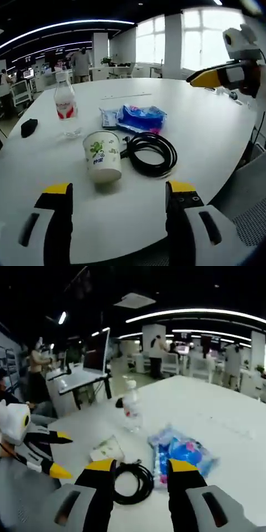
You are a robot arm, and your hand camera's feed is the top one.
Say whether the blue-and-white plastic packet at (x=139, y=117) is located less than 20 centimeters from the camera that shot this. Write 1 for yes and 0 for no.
0
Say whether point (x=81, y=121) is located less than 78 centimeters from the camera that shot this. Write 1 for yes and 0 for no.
1
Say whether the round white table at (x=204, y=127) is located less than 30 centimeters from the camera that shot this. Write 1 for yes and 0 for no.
0
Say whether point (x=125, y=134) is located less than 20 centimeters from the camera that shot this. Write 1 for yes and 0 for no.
0
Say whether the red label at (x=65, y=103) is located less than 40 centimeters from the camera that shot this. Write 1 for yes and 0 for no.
1
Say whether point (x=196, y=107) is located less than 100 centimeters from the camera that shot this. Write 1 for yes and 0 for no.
1
